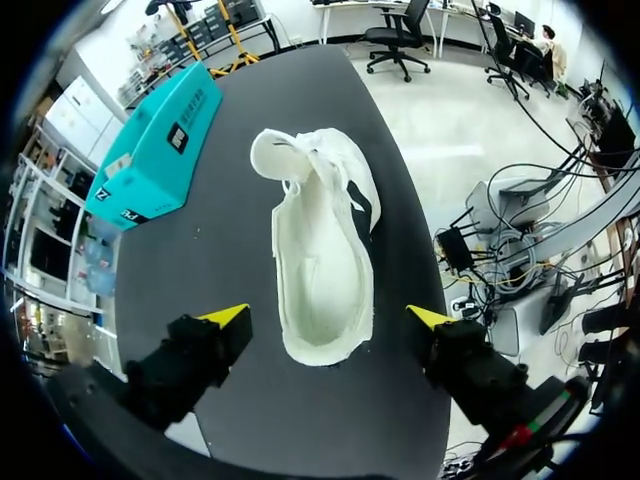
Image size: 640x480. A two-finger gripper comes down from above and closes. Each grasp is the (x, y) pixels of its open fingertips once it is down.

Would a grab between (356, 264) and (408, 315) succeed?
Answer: No

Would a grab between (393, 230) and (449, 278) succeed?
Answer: No

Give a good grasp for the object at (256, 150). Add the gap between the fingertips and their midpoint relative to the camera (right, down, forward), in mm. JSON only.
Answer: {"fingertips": [[272, 257], [365, 233]], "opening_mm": 90, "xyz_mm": [-6, 10, 193]}

